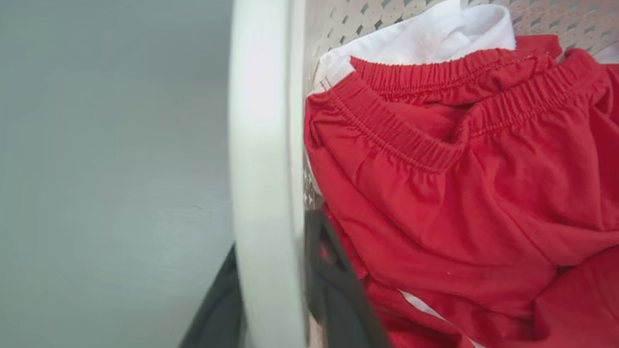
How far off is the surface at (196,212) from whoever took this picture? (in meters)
Roughly 0.220 meters
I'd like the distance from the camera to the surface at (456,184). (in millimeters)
Roughly 176 millimeters
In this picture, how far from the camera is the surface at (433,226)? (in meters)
Roughly 0.176 meters
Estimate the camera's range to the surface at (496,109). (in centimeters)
Roughly 17.9 centimeters
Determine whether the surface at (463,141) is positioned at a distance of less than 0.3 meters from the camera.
Yes
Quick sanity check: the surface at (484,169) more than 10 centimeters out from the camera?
Yes
